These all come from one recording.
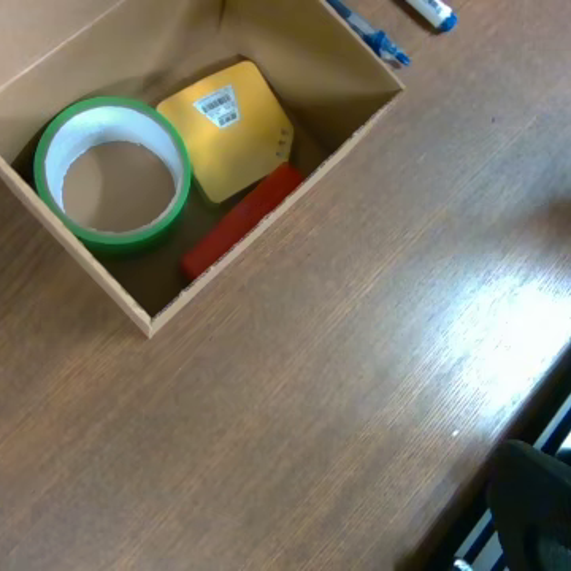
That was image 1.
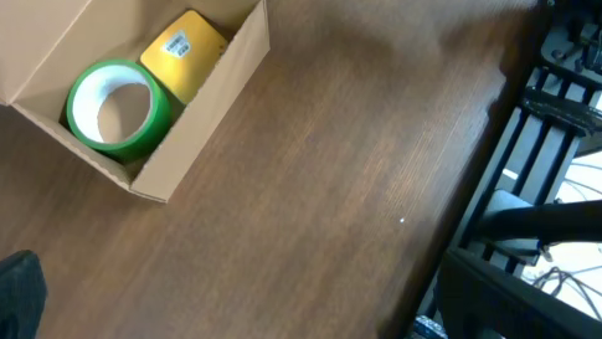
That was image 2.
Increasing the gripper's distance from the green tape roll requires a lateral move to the right.
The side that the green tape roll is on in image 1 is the left.
